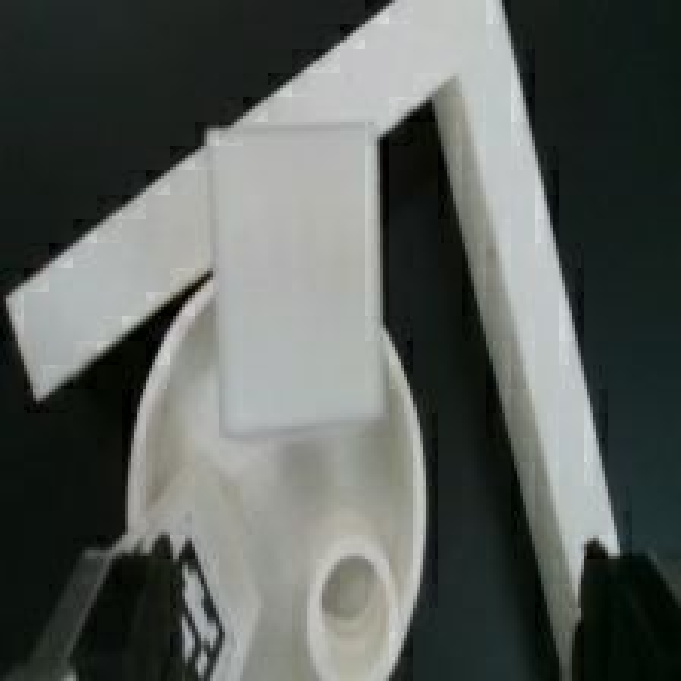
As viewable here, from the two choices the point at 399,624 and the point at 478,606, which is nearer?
the point at 399,624

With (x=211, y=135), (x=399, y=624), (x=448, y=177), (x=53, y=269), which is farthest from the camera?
(x=448, y=177)

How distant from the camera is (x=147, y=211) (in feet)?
0.500

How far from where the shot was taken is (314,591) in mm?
169

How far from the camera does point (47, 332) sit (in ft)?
0.492

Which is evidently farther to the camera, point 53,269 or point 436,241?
point 436,241

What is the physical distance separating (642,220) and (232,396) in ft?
0.629

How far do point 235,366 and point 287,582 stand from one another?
10.4cm

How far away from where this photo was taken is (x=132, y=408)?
0.606 ft

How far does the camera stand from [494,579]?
209mm

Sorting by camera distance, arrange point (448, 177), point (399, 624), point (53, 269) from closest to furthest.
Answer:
point (53, 269) < point (399, 624) < point (448, 177)

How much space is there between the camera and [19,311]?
148 millimetres

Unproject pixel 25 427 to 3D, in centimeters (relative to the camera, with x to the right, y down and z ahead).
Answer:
(-11.9, 1.9, 18.0)

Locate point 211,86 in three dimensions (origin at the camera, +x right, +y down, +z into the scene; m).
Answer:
(-0.051, -0.053, 0.183)

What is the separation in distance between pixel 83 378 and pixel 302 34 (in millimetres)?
111

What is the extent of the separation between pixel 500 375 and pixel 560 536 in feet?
0.136

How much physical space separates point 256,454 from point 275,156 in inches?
3.95

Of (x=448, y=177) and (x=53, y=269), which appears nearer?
(x=53, y=269)

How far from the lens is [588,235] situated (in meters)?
0.207

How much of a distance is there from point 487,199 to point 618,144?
79 millimetres

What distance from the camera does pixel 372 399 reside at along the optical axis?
0.101 metres

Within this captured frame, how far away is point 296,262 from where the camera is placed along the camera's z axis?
3.90 inches

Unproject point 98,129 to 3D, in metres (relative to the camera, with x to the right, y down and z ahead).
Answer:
(-0.091, -0.043, 0.178)
